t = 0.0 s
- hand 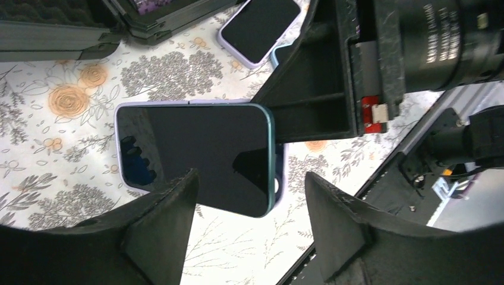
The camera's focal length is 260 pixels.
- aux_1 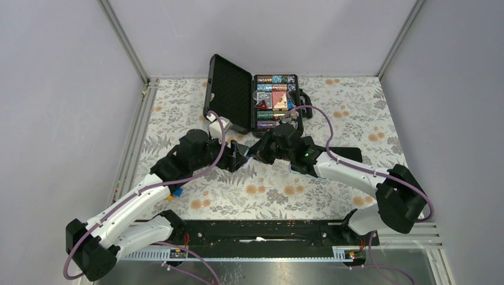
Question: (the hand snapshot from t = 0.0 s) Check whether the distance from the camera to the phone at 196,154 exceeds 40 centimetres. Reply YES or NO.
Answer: NO

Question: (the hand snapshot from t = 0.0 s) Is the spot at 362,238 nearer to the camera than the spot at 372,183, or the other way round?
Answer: The spot at 362,238

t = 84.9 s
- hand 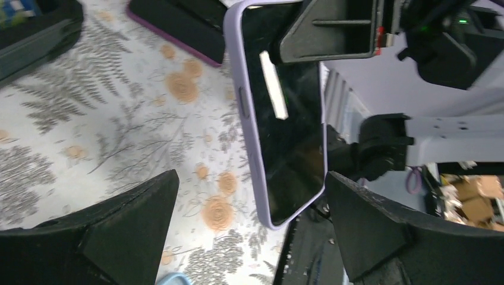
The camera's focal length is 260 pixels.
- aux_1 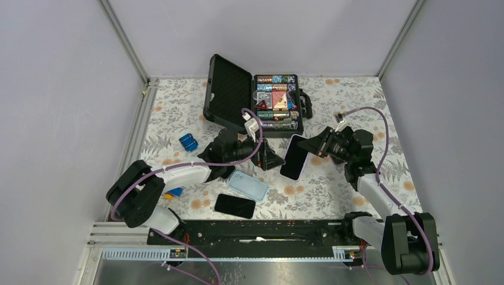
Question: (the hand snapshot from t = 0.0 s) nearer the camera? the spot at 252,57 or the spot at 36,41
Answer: The spot at 36,41

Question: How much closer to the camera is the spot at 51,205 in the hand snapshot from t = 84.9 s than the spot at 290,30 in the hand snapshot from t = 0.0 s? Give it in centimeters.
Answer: 20.1 centimetres

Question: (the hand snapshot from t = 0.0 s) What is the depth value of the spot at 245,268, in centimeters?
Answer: About 32.3 centimetres

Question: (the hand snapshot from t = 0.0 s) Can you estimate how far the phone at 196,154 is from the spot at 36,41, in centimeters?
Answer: About 16.4 centimetres

